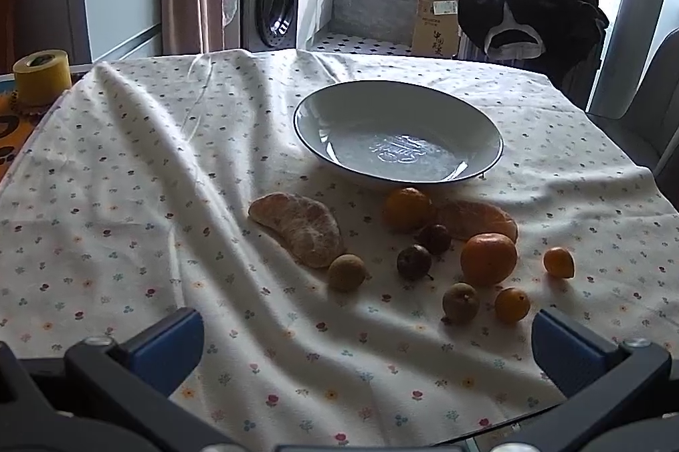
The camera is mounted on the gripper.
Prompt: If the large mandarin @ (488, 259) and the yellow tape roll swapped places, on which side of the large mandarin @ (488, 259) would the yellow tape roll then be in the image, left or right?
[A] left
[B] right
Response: B

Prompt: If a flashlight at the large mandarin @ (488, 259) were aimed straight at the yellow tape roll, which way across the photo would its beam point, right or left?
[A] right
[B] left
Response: B

